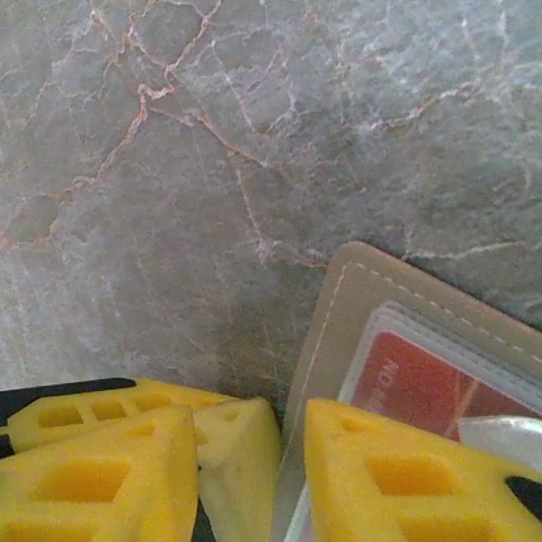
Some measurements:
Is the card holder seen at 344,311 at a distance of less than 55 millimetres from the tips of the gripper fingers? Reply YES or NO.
YES

